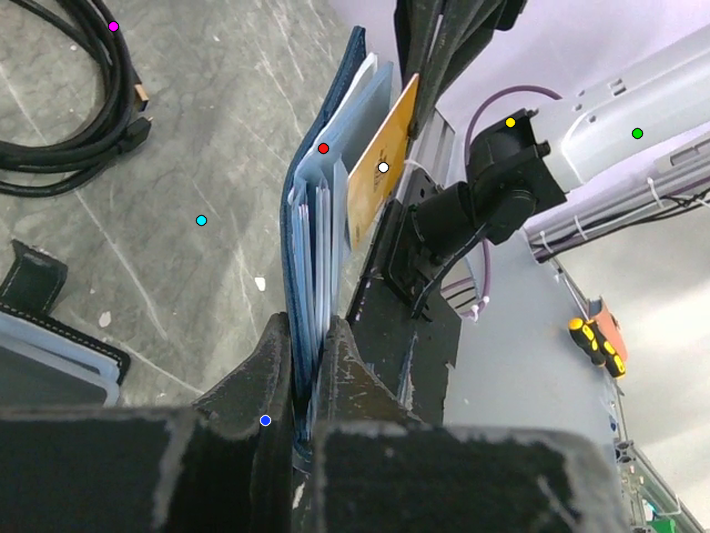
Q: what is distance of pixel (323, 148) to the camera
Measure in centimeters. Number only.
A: 15.9
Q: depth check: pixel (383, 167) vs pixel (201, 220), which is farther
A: pixel (201, 220)
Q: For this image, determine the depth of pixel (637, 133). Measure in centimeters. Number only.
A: 36.9
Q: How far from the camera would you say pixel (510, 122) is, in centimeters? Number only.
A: 42.1
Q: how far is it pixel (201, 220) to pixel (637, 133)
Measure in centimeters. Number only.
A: 32.6
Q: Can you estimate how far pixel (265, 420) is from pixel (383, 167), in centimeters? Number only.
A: 15.5
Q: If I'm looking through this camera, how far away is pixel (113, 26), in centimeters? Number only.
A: 28.5
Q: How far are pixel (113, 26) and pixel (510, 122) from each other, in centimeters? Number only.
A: 31.4
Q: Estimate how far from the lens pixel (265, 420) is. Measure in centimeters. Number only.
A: 7.1
